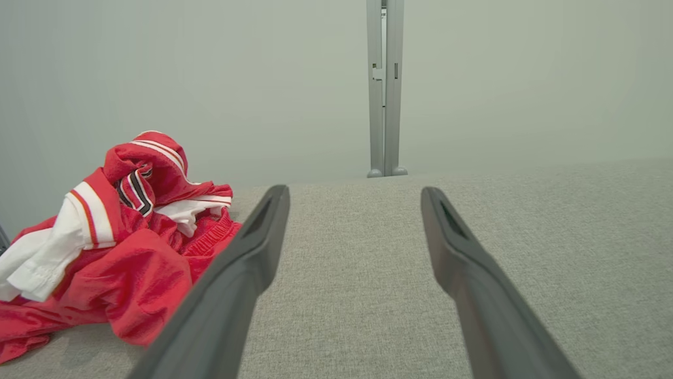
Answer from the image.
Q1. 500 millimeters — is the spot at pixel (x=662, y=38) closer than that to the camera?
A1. Nope.

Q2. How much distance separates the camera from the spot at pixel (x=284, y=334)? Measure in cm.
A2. I'd estimate 25.4 centimeters.

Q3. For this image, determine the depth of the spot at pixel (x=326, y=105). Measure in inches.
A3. It's roughly 29.5 inches from the lens.

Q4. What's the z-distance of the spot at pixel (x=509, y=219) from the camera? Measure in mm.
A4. Looks like 359 millimeters.

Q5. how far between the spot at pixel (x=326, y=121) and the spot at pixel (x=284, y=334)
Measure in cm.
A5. Close to 58.3 centimeters.

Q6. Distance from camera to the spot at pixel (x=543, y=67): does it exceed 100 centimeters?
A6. Nope.

